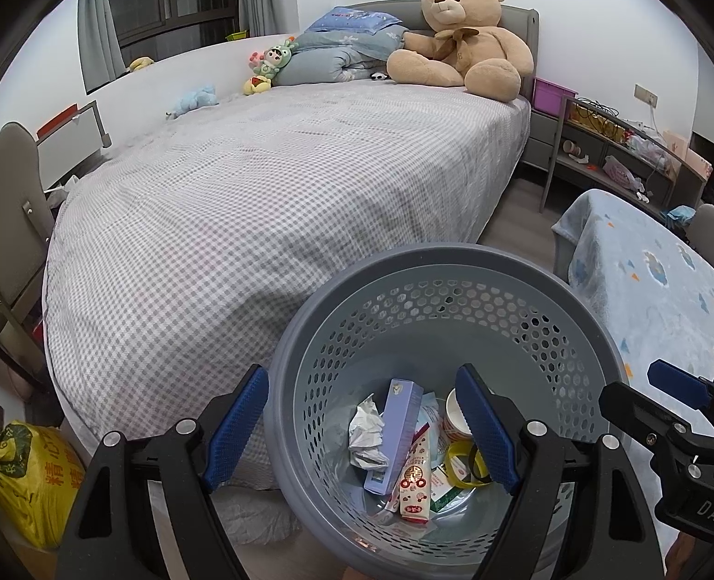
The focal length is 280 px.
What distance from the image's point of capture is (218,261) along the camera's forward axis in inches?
7.28

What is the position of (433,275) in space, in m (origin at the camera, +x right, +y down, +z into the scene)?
(0.071, -0.014, 0.259)

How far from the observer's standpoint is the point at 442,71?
36.87 inches

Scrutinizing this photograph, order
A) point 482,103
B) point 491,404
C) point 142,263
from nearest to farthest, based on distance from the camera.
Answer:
point 491,404
point 142,263
point 482,103

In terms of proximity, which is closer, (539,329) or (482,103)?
(539,329)

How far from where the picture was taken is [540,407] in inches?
9.17

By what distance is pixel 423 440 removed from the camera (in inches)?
12.48

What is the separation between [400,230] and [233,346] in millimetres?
218

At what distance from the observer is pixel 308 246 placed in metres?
0.224

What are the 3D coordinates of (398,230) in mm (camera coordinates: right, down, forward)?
(46, -67, 314)

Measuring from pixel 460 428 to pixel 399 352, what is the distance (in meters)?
0.122

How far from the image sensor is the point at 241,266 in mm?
188

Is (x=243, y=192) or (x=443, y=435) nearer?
(x=243, y=192)

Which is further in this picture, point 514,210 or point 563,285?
point 514,210

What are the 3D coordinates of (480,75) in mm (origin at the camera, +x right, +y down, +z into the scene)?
(440, -788, 740)

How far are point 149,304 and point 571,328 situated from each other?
32.9 cm

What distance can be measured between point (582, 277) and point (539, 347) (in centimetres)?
21.0

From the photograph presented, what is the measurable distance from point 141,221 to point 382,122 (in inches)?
14.77

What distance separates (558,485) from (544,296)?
8.41 inches

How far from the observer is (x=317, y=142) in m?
0.328

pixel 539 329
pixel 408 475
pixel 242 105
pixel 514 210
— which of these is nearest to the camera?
pixel 539 329

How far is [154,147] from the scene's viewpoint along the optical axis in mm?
537

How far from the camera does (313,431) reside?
196 millimetres
